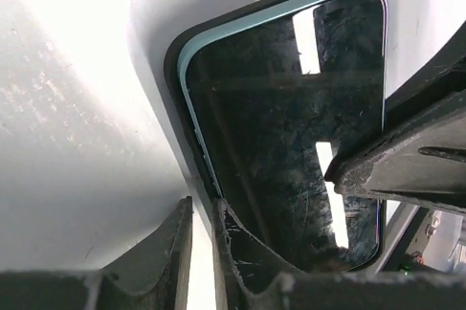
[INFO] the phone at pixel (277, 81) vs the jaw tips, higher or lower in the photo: Higher.
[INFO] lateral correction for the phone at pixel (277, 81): Right.
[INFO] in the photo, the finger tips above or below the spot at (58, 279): Above.
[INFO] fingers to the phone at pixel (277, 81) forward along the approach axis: 0.02 m.
